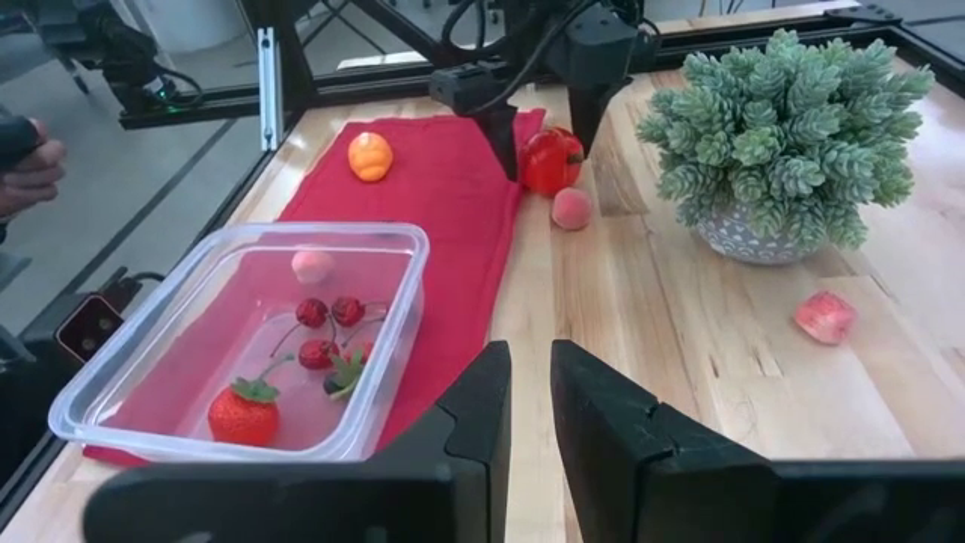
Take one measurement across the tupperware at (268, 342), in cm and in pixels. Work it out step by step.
True size ≈ 16.9 cm
Opposite edges: (109, 342), (412, 342)
Size in the image = 412 - 109 = 303 px
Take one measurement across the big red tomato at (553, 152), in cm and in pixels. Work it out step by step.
True size ≈ 5.9 cm
Opposite edges: (540, 193), (561, 129)
Size in the image = √((561 - 540)² + (193 - 129)²) = 67 px
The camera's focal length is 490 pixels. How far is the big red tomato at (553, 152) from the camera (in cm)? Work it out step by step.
Distance = focal length × true size / size in the image = 490 × 5.9 / 67 = 43.1 cm
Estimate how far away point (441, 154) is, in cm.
51.8
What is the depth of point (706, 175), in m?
0.297
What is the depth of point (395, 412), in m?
0.292
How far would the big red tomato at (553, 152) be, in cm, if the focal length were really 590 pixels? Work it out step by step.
Distance = focal length × true size / size in the image = 590 × 5.9 / 67 = 52.0 cm
